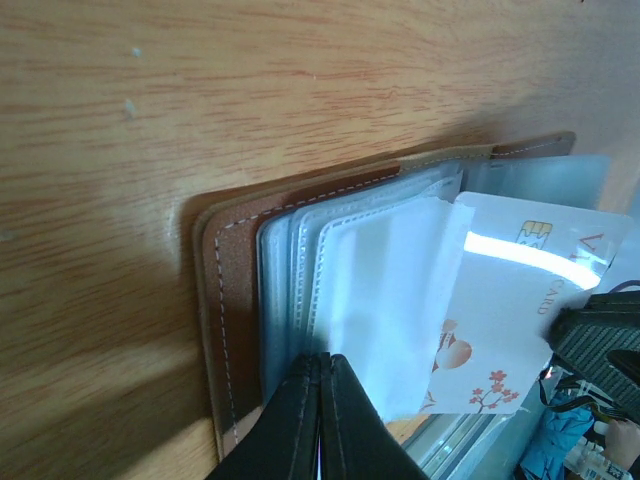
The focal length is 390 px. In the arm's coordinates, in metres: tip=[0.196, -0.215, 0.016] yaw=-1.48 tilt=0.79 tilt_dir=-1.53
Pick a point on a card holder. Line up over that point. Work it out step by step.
Card holder: pixel (225, 249)
Spot straight below the gripper: (290, 353)
Error right in the picture ≈ -0.017 m
Error up in the picture ≈ 0.039 m
Picture right, in the arm's axes = (cos(yaw), sin(yaw)) = (cos(-1.48), sin(-1.48)) = (0.091, -0.996)
Picture up, in the arm's axes = (-sin(yaw), cos(yaw)) = (0.996, 0.091)
Move = error right * picture right + error up * picture up = -0.017 * (0.091, -0.996) + 0.039 * (0.996, 0.091) = (0.037, 0.020) m
New position = tip + move = (0.196, -0.215) + (0.037, 0.020) = (0.233, -0.195) m
Length of the move = sqrt(0.037^2 + 0.020^2) = 0.042 m
Lined up to begin with (within 0.02 m)? 0.042 >= 0.02, so no
